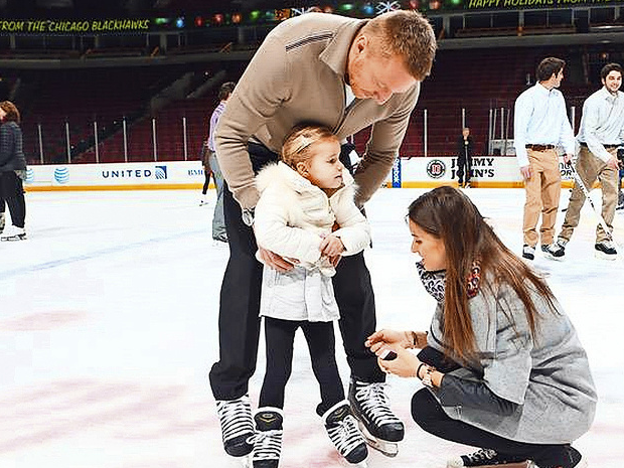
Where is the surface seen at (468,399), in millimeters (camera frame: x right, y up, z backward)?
(333, -351, -1569)

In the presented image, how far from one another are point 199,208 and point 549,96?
19.9 ft

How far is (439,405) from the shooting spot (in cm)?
169

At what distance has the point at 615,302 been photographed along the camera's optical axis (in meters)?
3.66

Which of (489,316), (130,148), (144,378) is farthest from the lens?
(130,148)

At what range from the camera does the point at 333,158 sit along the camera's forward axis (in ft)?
5.84

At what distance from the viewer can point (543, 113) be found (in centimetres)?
508

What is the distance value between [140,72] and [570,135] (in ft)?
68.4

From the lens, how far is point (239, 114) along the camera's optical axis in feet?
5.76

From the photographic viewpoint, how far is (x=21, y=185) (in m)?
7.22

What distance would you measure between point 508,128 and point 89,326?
537 inches

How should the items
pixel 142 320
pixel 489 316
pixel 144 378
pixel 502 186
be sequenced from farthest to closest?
pixel 502 186
pixel 142 320
pixel 144 378
pixel 489 316

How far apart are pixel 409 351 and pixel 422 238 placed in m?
0.27

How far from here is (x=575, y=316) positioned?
11.1 feet

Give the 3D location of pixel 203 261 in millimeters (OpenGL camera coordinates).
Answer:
(-763, -194, -5375)

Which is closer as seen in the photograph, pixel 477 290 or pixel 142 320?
pixel 477 290

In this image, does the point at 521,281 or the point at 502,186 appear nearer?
the point at 521,281

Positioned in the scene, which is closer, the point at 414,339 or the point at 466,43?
the point at 414,339

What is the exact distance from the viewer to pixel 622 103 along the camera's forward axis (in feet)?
17.3

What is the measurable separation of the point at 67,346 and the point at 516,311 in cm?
211

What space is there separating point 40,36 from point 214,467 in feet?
81.8

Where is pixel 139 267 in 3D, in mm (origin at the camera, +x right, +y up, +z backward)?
(-1175, -229, -5213)

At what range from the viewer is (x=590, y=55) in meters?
20.4
